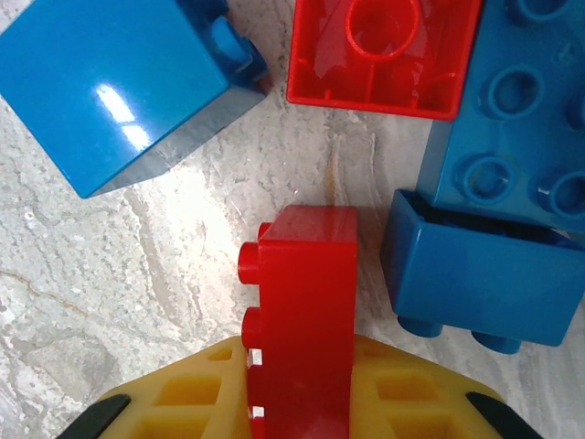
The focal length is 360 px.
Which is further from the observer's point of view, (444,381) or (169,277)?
(169,277)

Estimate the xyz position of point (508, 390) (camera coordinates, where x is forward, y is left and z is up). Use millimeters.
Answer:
(104, -63, -50)

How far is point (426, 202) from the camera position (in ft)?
0.258

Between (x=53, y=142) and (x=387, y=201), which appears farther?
(x=387, y=201)

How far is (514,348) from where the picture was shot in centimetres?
7.1

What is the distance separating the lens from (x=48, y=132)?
6.8 centimetres

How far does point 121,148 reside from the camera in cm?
6.7

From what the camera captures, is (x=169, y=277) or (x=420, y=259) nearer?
(x=420, y=259)

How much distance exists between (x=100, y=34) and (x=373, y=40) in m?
0.050

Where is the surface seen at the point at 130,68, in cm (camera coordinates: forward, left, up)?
(6.2, 2.9, 2.7)

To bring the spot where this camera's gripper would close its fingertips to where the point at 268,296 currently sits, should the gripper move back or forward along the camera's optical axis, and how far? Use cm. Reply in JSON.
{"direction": "back", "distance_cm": 2.0}

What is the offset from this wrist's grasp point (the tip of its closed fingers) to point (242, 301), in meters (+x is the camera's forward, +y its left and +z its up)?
(0.015, 0.017, 0.011)

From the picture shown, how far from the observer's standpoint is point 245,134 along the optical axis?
9.4cm

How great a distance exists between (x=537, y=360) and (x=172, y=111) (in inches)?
4.53

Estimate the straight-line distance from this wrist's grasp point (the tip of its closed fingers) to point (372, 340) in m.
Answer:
0.020

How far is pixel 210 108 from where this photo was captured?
0.219ft

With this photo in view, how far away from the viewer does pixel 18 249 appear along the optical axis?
0.114 metres

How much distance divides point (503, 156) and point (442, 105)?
0.052 feet

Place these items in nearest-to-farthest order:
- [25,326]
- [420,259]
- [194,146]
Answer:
[420,259]
[194,146]
[25,326]

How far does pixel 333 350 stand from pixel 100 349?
0.089m

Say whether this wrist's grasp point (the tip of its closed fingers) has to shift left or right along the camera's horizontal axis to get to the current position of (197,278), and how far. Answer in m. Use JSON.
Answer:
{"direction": "left", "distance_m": 0.030}

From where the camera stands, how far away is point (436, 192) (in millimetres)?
74

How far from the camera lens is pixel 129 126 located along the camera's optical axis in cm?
6.5

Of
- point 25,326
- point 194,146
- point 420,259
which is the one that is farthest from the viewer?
point 25,326

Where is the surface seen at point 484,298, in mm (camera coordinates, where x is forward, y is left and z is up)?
(66, -35, -15)

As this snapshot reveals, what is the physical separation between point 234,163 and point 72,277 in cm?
6.7
